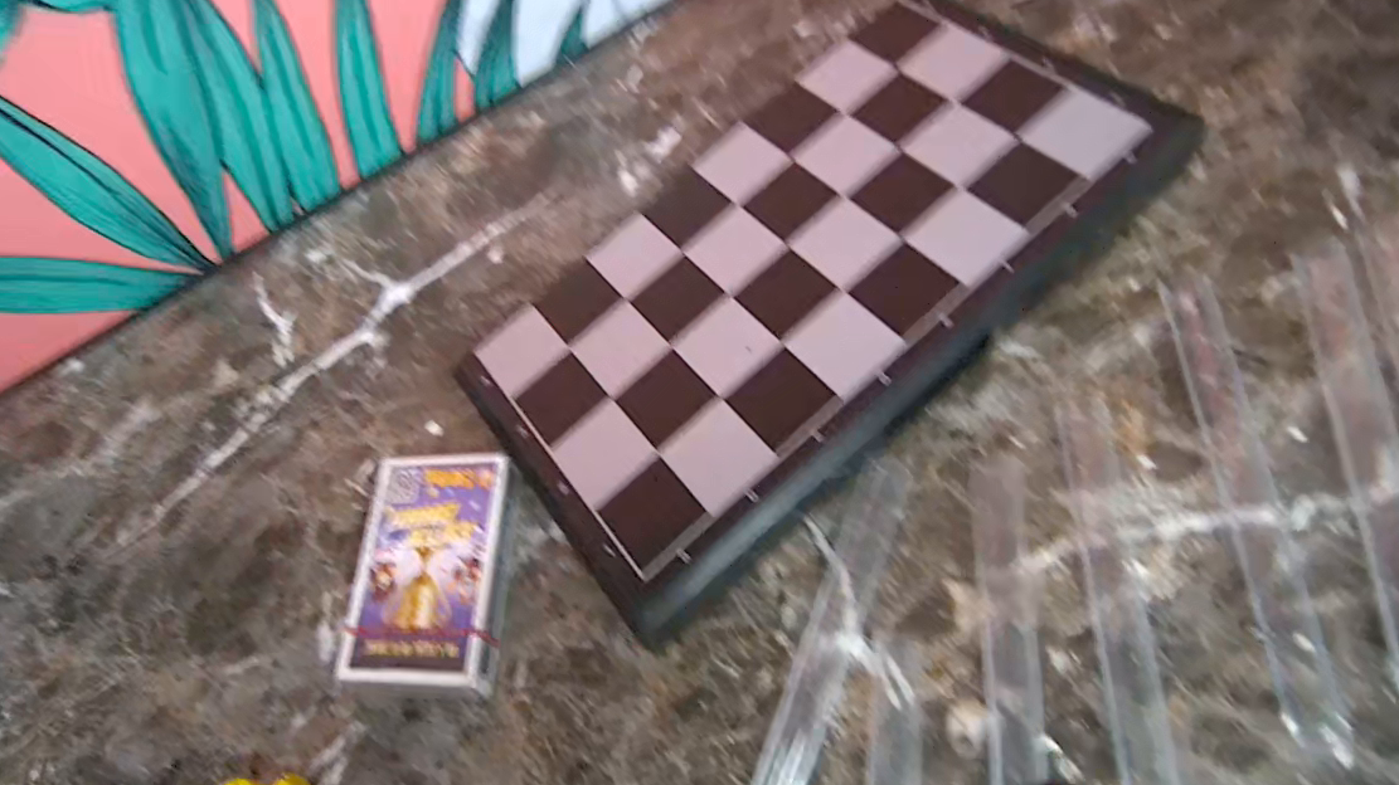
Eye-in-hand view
A ruler laid along the chessboard at x=892, y=205 would read about 27.7 centimeters.
Measured from the camera, the test tube at x=874, y=510 is 31.5 centimeters away.
